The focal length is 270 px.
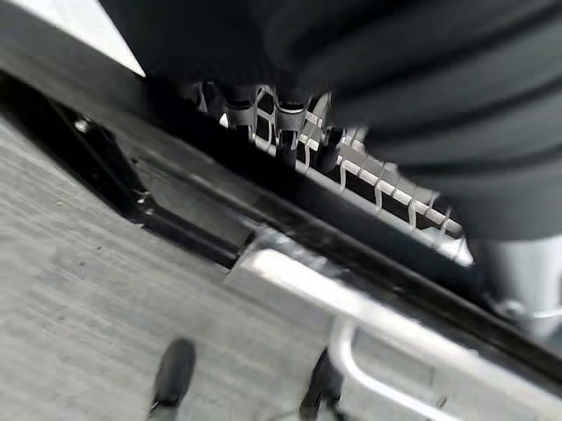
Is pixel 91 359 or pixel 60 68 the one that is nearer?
pixel 60 68

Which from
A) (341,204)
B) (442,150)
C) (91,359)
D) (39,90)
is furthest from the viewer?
(91,359)

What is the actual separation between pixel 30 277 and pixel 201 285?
35.0cm

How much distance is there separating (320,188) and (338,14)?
4.7 cm

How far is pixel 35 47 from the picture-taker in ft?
0.298

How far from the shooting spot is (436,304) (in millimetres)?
101

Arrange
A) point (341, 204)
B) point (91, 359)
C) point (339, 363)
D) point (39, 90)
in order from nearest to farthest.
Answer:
point (341, 204) < point (39, 90) < point (339, 363) < point (91, 359)

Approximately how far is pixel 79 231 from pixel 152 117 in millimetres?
654

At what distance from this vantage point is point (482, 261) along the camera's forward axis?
85 millimetres

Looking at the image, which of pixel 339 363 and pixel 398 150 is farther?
pixel 339 363

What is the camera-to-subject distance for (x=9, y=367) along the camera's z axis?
533 millimetres

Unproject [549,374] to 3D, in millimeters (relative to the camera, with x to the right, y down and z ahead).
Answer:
(114, 63, 111)

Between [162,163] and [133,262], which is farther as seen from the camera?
[133,262]

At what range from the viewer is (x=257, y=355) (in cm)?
61.9

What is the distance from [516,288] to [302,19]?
98 mm

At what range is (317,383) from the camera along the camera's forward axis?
611 millimetres

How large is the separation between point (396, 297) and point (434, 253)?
22mm

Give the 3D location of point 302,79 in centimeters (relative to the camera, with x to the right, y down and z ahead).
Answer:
(0.5, -3.5, 6.2)

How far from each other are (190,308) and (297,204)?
1.985 feet

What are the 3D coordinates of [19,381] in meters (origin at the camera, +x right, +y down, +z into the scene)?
(-0.523, 0.309, 0.532)

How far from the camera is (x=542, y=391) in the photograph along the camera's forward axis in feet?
0.380

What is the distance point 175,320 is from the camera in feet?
1.980

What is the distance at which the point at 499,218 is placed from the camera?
0.201 ft
